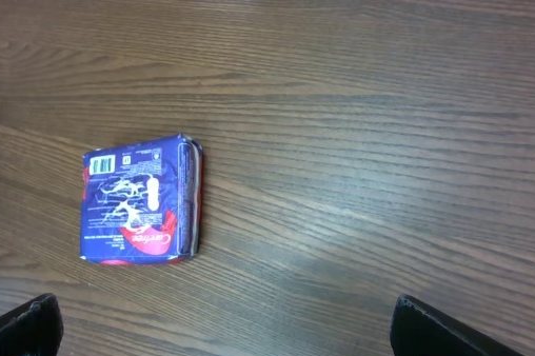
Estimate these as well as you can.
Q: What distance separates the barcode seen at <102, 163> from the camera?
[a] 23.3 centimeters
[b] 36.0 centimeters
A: [b]
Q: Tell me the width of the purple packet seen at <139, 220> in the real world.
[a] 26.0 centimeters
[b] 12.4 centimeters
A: [b]
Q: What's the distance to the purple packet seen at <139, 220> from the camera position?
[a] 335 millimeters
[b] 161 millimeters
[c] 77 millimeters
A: [a]
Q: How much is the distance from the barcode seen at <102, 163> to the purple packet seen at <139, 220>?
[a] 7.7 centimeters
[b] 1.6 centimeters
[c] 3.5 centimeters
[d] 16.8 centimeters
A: [a]
